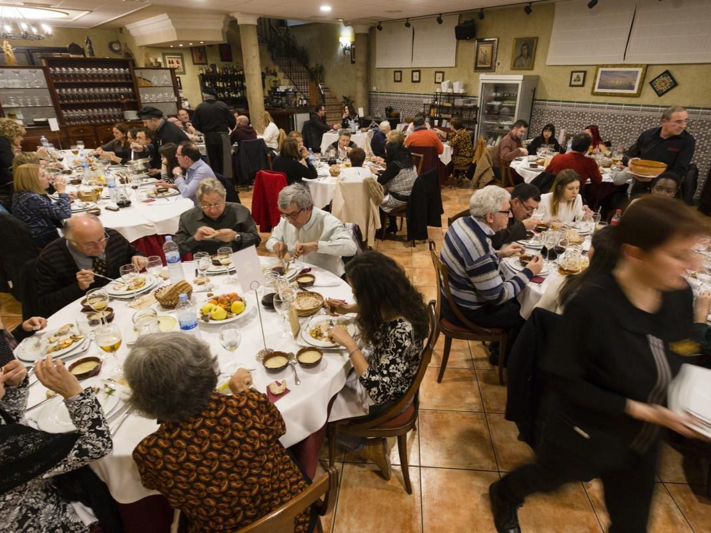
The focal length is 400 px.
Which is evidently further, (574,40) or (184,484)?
(574,40)

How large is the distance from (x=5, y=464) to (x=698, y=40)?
9090 millimetres

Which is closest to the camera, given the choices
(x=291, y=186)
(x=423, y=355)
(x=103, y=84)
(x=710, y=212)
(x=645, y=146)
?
(x=423, y=355)

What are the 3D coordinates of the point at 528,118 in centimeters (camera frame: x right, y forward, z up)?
(373, 875, 321)

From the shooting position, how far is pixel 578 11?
7.54 metres

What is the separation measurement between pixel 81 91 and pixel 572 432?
11192 mm

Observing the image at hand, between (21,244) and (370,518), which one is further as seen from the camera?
(21,244)

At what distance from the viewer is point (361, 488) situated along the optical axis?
224cm

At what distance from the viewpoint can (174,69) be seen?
33.7ft

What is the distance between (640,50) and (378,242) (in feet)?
19.1

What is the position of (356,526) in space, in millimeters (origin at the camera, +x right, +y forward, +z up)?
(3, 2051, -1322)

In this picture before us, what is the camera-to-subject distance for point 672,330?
137 cm

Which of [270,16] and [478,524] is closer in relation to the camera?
[478,524]

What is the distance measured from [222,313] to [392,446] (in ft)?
4.36

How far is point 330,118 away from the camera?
43.1ft

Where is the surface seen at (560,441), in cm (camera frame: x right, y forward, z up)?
(78, 153, -66)

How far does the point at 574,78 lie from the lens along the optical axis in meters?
7.88

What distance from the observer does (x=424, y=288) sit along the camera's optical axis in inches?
171

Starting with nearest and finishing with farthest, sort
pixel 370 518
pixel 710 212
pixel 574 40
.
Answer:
1. pixel 370 518
2. pixel 710 212
3. pixel 574 40

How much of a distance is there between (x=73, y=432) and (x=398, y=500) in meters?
1.62

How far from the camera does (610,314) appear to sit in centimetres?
131

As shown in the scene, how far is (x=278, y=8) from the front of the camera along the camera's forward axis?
335 inches

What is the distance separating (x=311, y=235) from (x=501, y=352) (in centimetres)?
160
